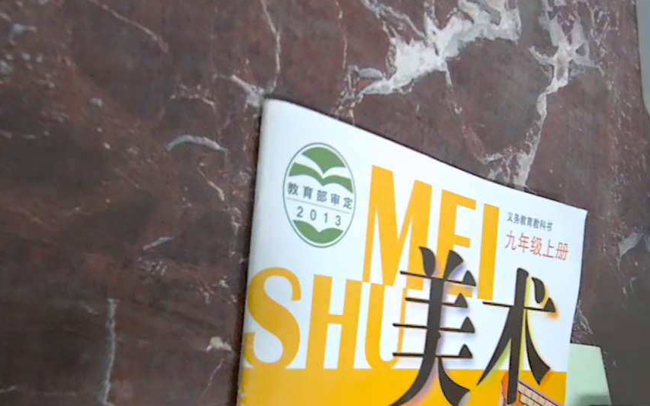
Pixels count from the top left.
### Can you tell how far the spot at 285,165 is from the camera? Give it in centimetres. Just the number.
15.5

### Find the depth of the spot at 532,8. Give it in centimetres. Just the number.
26.9

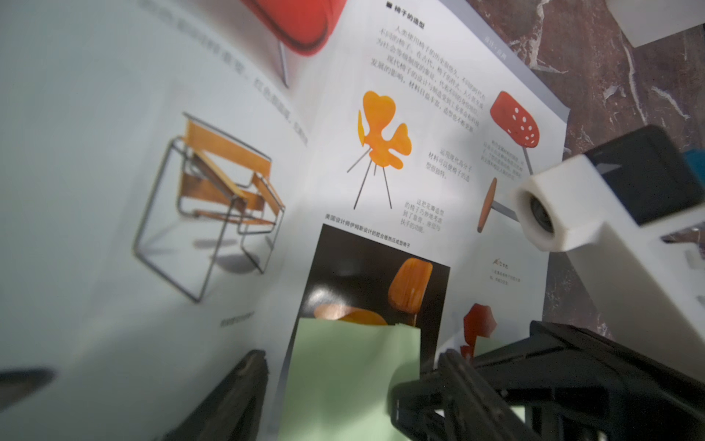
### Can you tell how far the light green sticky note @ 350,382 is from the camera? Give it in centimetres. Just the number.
10.9

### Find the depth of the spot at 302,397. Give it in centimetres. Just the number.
10.2

